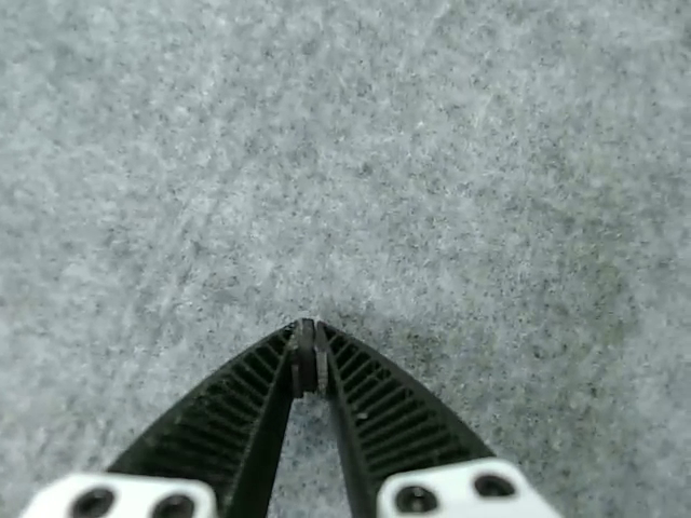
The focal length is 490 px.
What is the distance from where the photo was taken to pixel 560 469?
13.5cm

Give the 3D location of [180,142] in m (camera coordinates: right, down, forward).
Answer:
(-0.043, -0.031, 0.140)

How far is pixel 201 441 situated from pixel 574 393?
0.105 m

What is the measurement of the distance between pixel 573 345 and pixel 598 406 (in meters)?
0.018

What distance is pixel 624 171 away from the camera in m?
0.145

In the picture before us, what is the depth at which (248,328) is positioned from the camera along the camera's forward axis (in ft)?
0.443

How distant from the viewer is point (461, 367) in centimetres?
13.7

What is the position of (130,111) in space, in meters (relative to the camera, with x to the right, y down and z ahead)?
(-0.059, -0.041, 0.144)

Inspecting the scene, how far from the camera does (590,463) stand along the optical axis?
0.136 meters

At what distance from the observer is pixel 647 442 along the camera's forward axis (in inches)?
5.40

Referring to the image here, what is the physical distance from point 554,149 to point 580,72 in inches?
0.99

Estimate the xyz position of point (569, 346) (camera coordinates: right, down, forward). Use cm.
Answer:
(6.7, 2.6, 13.9)

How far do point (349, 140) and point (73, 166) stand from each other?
79 mm

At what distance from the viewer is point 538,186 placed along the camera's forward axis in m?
0.143

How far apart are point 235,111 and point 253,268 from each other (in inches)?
1.77

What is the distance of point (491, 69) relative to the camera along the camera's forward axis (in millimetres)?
146

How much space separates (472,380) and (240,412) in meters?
0.072

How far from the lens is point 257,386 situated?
0.104m
